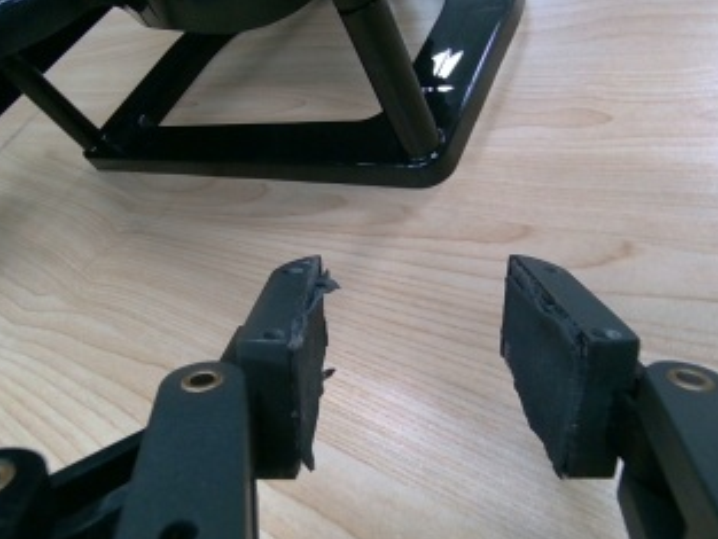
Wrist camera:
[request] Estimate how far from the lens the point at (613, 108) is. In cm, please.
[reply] 18.9 centimetres
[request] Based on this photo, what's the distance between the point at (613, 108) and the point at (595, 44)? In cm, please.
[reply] 4.4 centimetres
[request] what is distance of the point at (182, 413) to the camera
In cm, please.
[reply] 6.4 centimetres
